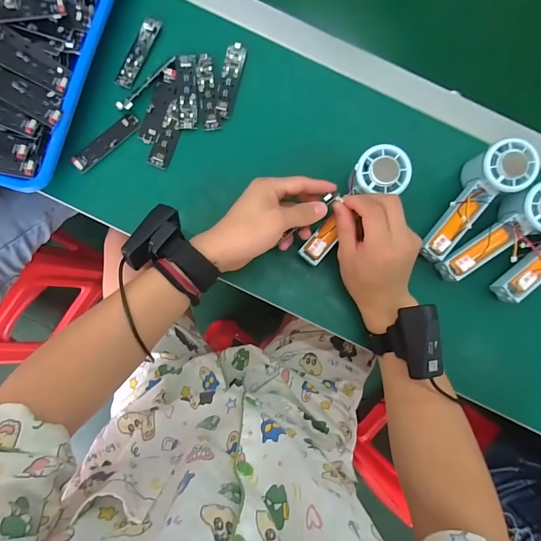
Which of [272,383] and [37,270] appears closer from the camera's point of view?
[272,383]

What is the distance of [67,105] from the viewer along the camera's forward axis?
407 millimetres

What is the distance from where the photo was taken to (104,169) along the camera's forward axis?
1.413 feet

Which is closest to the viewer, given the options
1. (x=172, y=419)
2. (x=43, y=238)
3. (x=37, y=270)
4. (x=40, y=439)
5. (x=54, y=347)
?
(x=40, y=439)

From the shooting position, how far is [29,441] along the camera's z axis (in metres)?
0.274

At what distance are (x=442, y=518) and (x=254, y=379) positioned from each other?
330 millimetres

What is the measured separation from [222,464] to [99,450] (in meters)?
0.209

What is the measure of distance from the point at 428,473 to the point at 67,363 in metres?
0.366

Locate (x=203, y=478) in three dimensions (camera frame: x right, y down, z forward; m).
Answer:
(-0.057, 0.177, 0.298)

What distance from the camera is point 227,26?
0.461 m

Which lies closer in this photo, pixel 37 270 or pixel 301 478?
pixel 301 478

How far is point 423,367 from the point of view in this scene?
0.349 metres

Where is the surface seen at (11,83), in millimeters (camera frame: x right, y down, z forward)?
(-287, -206, 389)

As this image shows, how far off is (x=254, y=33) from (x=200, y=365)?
0.481 meters

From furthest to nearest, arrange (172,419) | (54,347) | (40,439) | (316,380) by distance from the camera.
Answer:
(316,380)
(172,419)
(54,347)
(40,439)

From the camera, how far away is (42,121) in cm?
39.9

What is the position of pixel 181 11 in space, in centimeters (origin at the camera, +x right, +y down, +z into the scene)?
(-11.5, -33.0, 46.0)

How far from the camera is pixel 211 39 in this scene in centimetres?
45.5

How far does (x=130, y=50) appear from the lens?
1.455ft

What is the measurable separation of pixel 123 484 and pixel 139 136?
0.377m

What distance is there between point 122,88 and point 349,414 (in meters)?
0.575

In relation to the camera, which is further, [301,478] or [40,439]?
[301,478]

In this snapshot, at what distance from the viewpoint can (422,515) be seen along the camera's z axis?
0.365 meters
